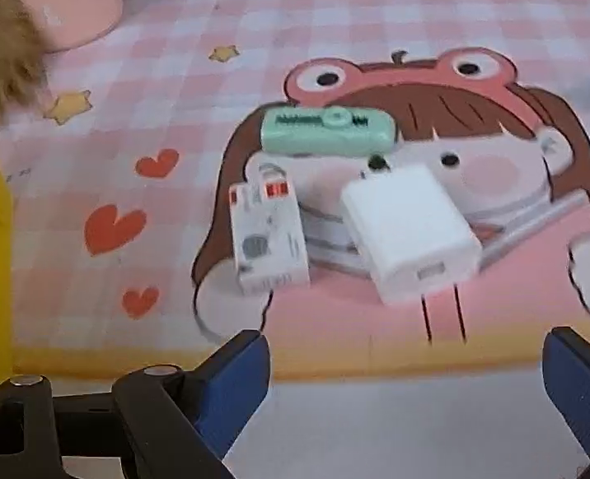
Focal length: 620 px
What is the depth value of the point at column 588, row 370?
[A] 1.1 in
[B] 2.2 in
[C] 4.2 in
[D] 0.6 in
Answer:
[C] 4.2 in
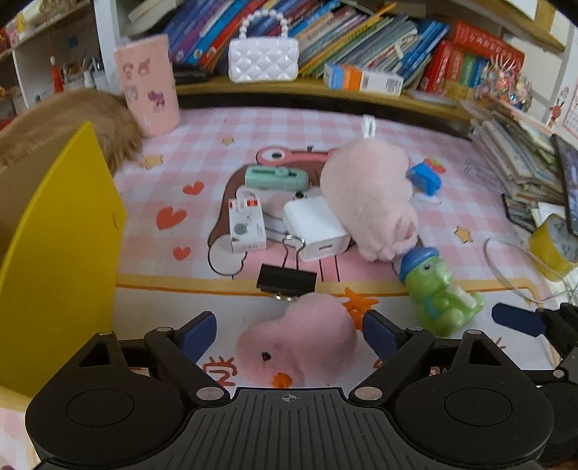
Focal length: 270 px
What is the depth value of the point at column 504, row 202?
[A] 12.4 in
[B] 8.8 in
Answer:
[A] 12.4 in
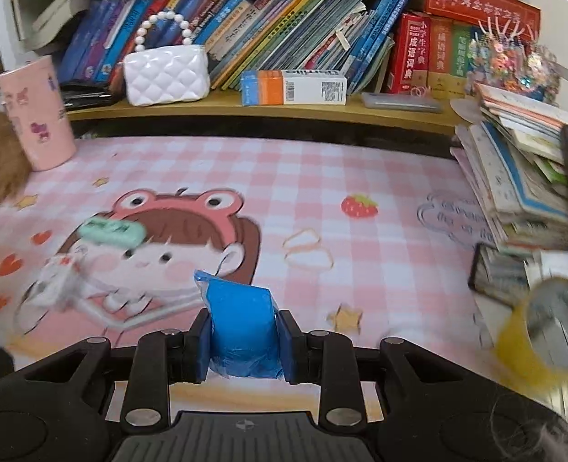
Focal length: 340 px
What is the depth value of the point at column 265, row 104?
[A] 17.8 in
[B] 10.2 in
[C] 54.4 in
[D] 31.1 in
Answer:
[A] 17.8 in
